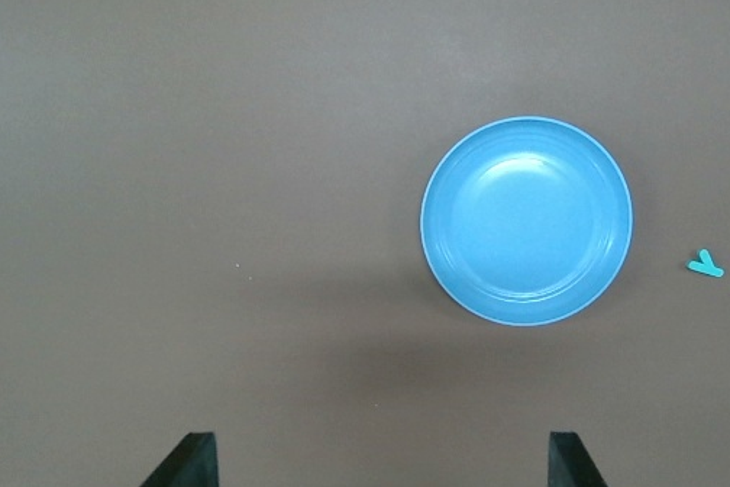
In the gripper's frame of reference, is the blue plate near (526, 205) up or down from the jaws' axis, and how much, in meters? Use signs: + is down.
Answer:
-0.055
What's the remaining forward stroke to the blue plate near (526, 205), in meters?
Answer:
0.383
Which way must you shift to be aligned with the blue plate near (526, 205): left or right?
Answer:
right
